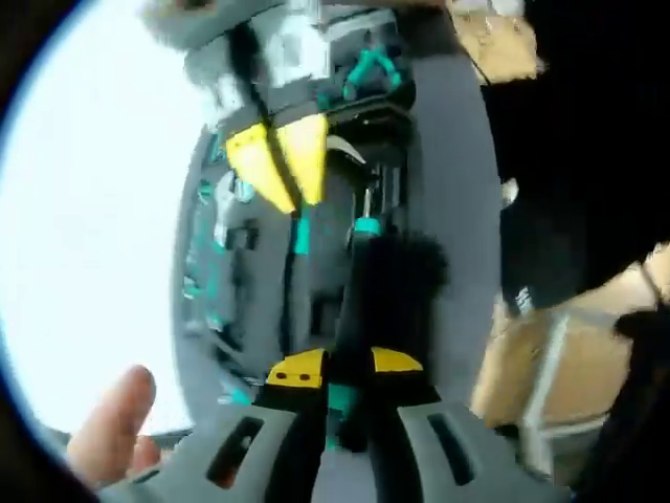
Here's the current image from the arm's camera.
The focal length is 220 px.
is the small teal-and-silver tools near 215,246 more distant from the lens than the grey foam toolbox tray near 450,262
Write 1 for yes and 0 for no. 1
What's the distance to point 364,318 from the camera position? ~12 centimetres
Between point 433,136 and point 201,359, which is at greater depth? point 201,359
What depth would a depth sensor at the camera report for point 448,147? ~15 centimetres
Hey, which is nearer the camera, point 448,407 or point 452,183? point 448,407
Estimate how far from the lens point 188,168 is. ~49 centimetres
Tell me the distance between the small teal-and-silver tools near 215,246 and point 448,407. ~29 centimetres
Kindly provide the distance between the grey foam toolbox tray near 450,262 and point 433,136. ~10 centimetres
